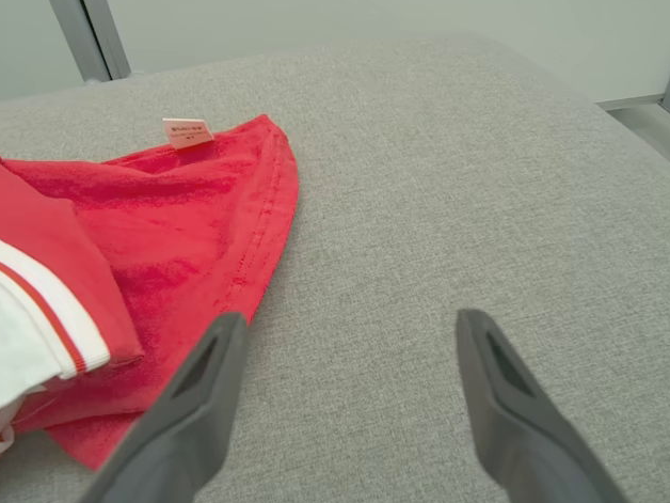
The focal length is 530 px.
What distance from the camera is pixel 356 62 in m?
0.485

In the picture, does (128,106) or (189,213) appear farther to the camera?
(128,106)

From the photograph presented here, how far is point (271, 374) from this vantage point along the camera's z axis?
0.239m

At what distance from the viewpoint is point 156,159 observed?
335 millimetres

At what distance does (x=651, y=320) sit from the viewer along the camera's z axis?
257 mm

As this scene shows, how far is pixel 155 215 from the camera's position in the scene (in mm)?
309

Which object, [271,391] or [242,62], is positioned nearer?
[271,391]

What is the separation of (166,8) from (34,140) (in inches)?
18.45

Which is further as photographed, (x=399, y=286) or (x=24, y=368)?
(x=399, y=286)

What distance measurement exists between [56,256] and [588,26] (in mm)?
981

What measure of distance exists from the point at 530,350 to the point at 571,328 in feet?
0.085

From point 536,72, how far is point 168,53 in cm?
57.0

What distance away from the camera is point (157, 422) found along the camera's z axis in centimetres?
7.6

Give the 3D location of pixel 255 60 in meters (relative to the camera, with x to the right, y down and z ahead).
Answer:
(-0.075, -0.180, 0.507)

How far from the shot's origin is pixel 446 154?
358mm

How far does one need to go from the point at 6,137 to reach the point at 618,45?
986 millimetres

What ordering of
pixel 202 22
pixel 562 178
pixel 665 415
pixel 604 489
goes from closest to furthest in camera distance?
1. pixel 604 489
2. pixel 665 415
3. pixel 562 178
4. pixel 202 22

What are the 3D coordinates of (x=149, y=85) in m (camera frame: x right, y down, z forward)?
(-0.164, -0.146, 0.472)

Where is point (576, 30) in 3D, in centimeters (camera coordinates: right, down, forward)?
(41.9, -38.2, 92.9)

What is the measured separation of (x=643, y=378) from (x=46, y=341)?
0.254 metres

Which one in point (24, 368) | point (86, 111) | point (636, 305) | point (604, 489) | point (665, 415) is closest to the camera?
point (604, 489)

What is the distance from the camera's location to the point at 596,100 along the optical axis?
3.373 ft

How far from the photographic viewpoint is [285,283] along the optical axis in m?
0.275
